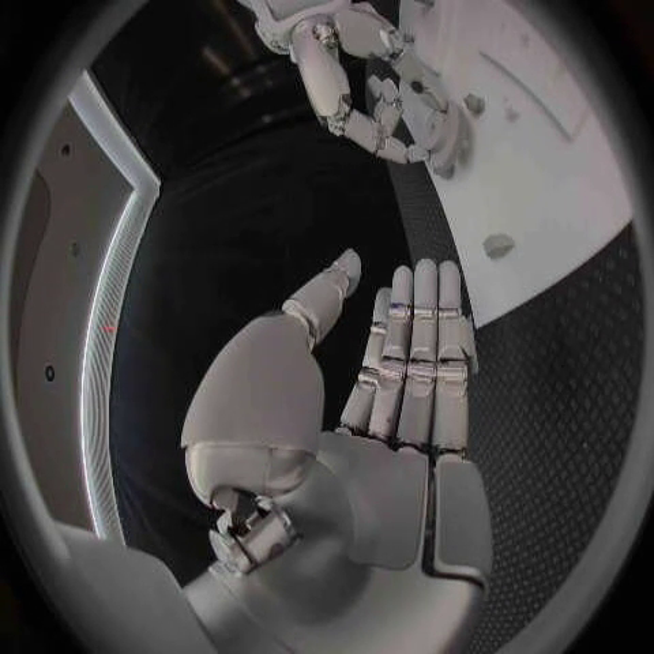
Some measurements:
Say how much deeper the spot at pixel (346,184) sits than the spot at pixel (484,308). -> 62 cm
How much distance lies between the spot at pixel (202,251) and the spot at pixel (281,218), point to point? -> 49 cm
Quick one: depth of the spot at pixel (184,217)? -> 100 cm
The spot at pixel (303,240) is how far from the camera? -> 73 cm
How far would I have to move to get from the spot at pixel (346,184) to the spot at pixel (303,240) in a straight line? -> 32 cm
